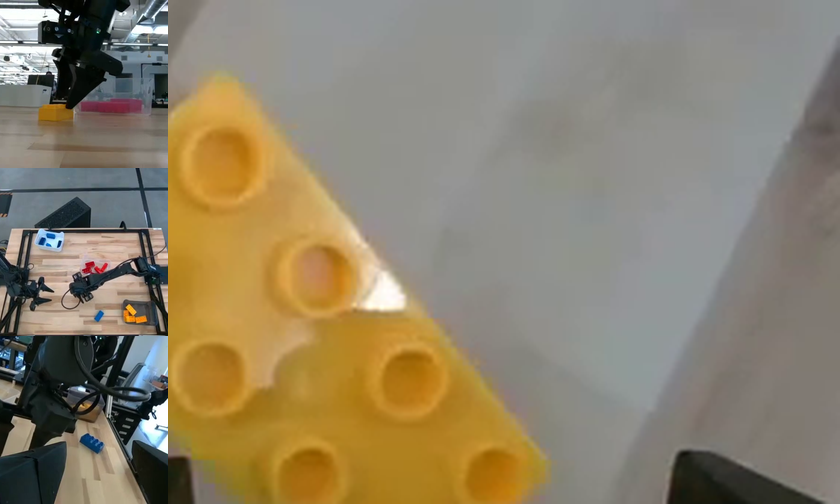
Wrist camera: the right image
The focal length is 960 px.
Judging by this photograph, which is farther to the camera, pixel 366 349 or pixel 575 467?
pixel 575 467

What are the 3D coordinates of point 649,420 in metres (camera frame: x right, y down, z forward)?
(0.022, 0.026, 0.152)

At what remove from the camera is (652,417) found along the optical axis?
0.152m

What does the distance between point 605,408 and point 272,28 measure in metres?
0.074

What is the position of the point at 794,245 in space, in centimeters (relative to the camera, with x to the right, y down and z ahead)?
(4.5, 0.0, 16.3)

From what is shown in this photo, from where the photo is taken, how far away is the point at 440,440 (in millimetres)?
112

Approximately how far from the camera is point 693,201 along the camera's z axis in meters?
0.154

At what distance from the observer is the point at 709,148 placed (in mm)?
155

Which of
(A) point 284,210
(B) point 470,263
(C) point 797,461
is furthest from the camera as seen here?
(C) point 797,461

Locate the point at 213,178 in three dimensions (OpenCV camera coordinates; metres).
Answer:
(-0.032, -0.008, 0.104)

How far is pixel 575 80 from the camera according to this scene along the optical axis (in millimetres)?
145

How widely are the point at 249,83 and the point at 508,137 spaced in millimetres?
38

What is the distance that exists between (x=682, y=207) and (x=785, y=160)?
2.0 cm

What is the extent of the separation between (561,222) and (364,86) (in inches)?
1.39

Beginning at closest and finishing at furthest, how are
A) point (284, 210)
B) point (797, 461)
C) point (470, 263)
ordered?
point (284, 210)
point (470, 263)
point (797, 461)

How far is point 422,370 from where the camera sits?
0.112 meters

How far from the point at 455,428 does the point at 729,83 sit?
7.5 centimetres

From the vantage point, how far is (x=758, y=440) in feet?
0.529

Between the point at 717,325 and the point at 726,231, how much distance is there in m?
0.015

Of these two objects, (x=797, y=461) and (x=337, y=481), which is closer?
(x=337, y=481)

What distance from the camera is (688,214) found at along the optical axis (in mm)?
154

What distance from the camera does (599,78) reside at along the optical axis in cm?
14.6
